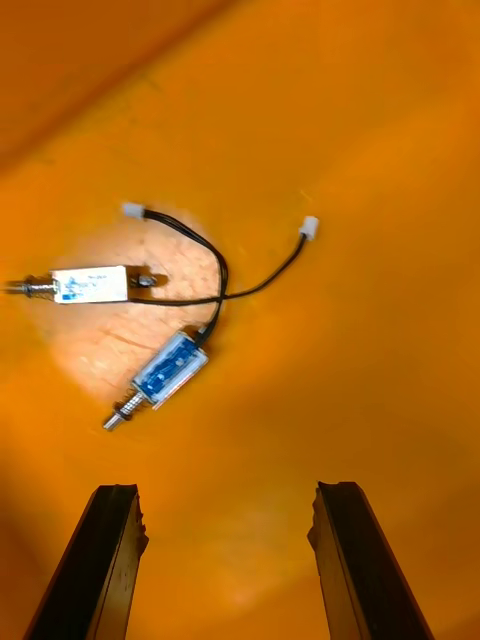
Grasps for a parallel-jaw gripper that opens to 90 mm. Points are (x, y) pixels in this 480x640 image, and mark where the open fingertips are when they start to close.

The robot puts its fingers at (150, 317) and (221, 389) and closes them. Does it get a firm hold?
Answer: Yes

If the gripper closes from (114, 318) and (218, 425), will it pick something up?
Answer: Yes

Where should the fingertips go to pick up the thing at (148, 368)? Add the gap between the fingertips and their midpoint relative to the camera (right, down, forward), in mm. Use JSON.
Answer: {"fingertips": [[142, 330], [207, 398]], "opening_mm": 38, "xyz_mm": [-23, 22, 160]}

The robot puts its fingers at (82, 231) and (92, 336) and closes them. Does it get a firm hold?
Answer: Yes

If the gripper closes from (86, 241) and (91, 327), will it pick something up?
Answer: Yes

